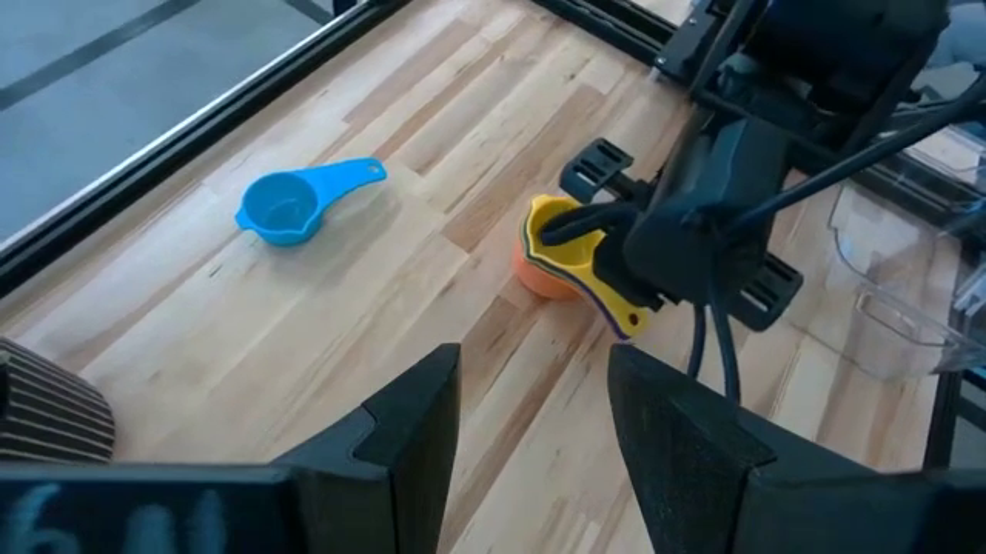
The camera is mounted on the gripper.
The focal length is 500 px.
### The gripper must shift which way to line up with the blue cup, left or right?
Left.

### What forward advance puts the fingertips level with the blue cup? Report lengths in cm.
Around 36.2 centimetres.

